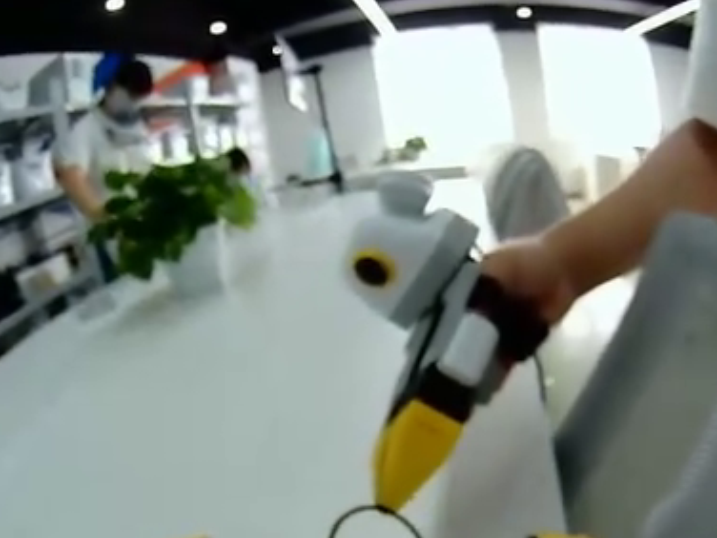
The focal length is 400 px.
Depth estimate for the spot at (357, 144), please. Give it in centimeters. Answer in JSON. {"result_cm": 541.0}
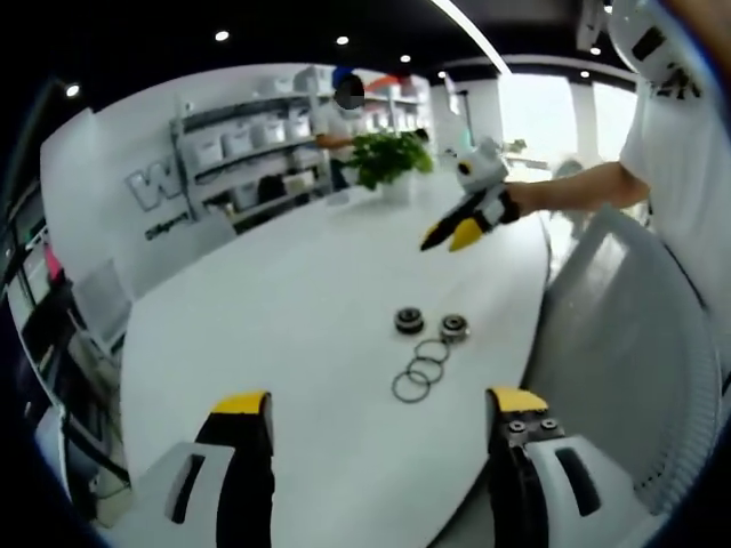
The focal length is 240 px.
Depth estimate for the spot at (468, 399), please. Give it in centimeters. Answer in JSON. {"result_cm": 23.0}
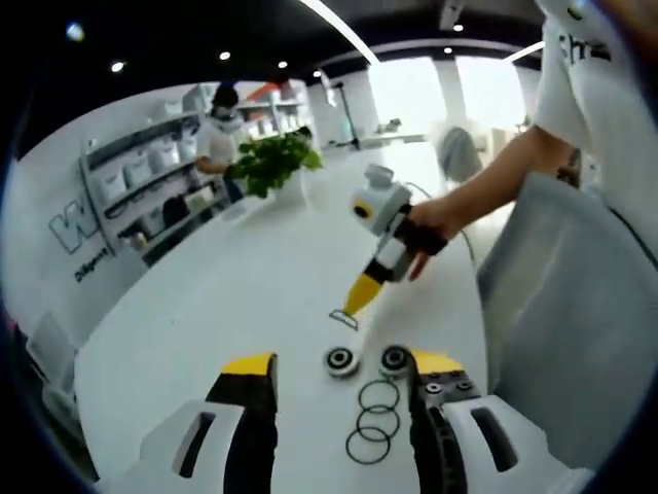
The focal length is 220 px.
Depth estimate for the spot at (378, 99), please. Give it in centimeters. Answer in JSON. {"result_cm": 425.9}
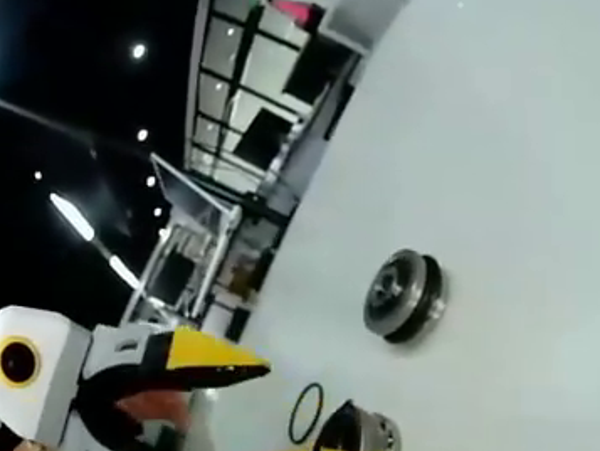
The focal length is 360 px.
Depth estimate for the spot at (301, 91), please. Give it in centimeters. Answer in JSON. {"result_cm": 357.5}
